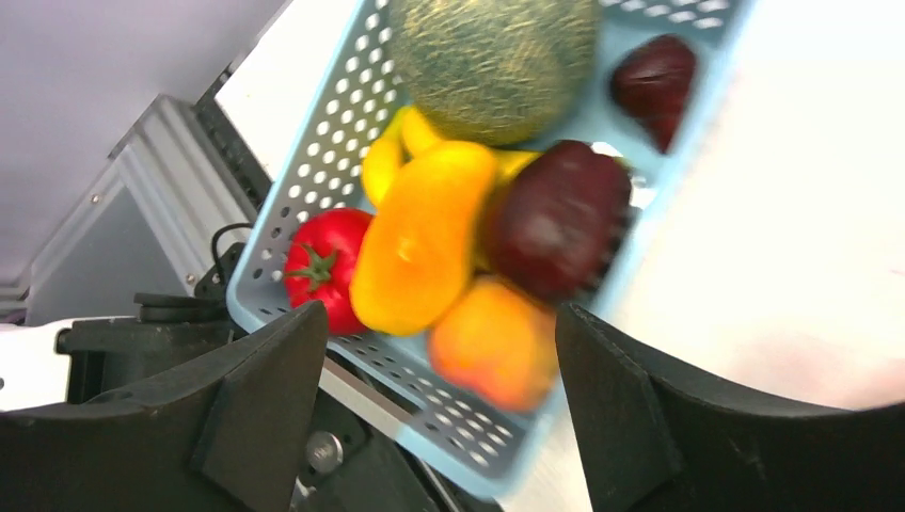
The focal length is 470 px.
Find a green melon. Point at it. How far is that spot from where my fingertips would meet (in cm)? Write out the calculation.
Where the fingertips would meet: pixel (439, 312), depth ≈ 14.9 cm
Green melon: pixel (491, 56), depth ≈ 21.8 cm
Forward = object depth - fingertip depth = 21.8 - 14.9 = 6.9 cm
Right of the fingertips ≈ 2.3 cm
Down from the fingertips ≈ -11.2 cm
Total distance = sqrt(forward^2 + right^2 + down^2) = sqrt(6.9^2 + 2.3^2 + (-11.2)^2) = 13.4 cm
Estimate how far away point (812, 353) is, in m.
0.25
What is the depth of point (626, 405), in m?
0.09
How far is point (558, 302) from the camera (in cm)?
22.6
